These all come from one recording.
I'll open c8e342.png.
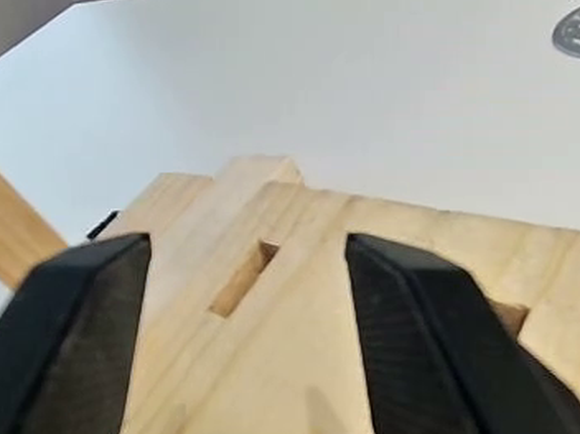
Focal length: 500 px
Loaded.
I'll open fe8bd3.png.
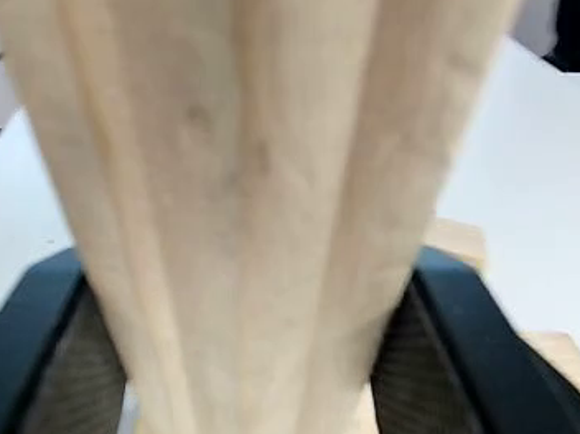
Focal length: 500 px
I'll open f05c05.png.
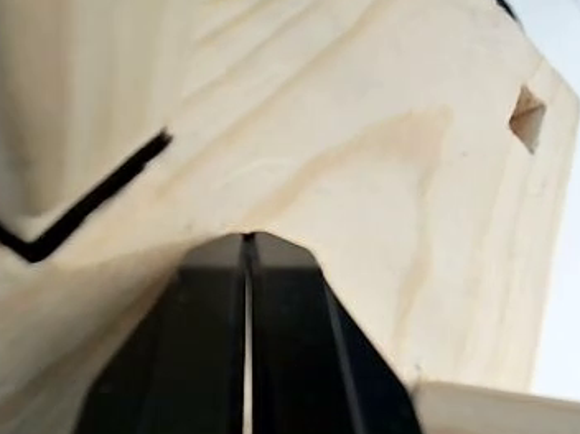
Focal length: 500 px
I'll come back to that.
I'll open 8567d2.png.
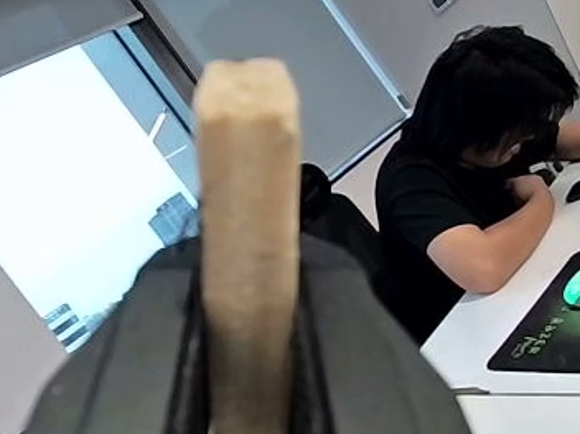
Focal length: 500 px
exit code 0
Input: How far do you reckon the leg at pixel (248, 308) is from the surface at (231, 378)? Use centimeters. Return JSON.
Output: {"result_cm": 1.3}
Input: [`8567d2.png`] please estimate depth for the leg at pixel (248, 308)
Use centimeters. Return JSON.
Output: {"result_cm": 7.0}
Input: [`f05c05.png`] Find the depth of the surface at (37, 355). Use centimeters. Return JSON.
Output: {"result_cm": 7.6}
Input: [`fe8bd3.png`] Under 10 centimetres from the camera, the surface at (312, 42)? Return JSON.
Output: {"result": true}
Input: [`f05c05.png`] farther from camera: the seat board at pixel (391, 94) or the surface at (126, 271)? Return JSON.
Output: {"result": "seat board at pixel (391, 94)"}
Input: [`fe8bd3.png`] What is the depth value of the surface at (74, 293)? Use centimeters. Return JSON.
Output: {"result_cm": 6.3}
